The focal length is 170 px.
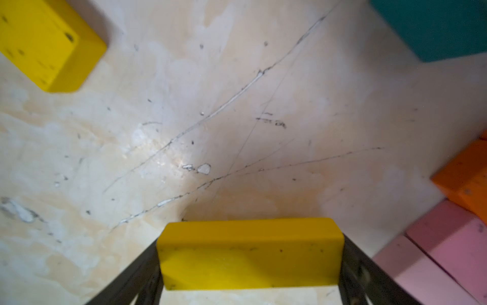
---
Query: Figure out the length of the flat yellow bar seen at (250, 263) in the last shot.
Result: Approximately 0.089m
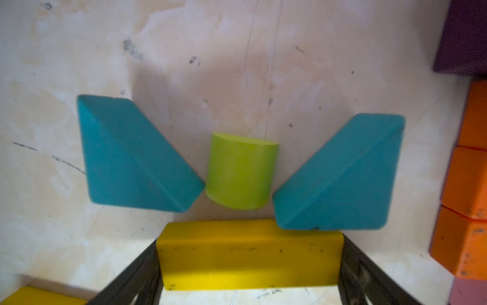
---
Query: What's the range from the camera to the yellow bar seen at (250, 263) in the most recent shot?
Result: Approximately 0.082m
